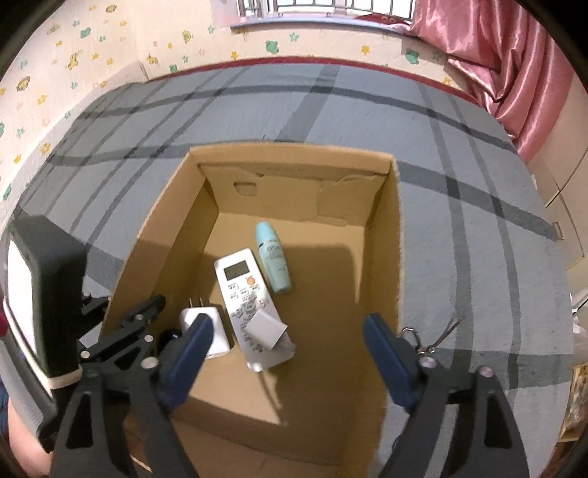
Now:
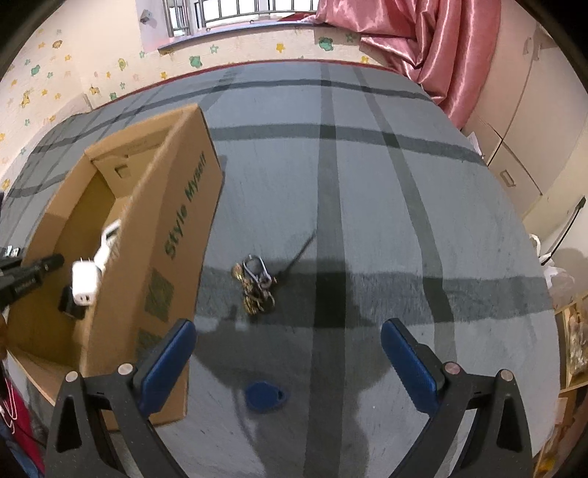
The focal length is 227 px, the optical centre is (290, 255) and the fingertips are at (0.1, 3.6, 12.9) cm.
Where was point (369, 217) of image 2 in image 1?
[488, 298]
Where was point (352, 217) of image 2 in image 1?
[478, 296]
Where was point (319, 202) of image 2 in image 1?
[458, 279]
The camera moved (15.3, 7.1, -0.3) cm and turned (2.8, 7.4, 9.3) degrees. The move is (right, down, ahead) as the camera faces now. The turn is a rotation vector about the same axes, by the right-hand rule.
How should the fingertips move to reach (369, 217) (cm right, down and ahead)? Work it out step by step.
Same point in image 1: (488, 298)
Lens distortion: too large to triangulate
Depth ~ 24.7 cm
Right of the camera ~ 9.1 cm
Down from the camera ~ -4.3 cm
From the fingertips = (right, down, depth) - fingertips = (9.1, -4.3, 24.7) - (0.1, 3.6, 12.9) = (9.0, -7.9, 11.8) cm
Between the fingers? no
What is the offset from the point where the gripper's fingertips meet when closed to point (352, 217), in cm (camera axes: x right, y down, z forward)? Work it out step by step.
Same point in image 1: (478, 296)
Lens distortion: too large to triangulate
Depth ~ 24.8 cm
Right of the camera ~ 7.1 cm
Down from the camera ~ -4.3 cm
From the fingertips = (right, down, depth) - fingertips = (7.1, -4.3, 24.8) - (0.1, 3.6, 12.9) = (7.0, -7.9, 11.9) cm
Between the fingers? no
